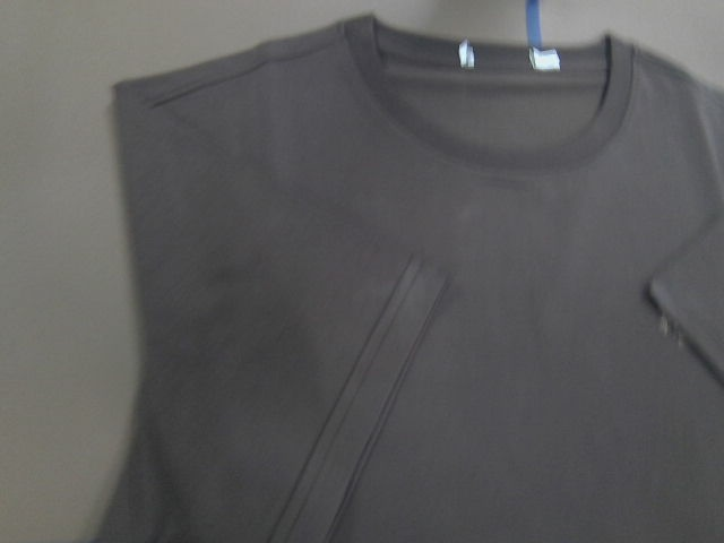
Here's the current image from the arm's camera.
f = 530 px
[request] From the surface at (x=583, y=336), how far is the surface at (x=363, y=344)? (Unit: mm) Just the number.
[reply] 127
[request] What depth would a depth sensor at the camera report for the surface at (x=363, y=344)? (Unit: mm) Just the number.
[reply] 275
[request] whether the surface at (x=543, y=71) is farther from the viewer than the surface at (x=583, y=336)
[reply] yes
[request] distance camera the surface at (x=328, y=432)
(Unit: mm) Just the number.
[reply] 259
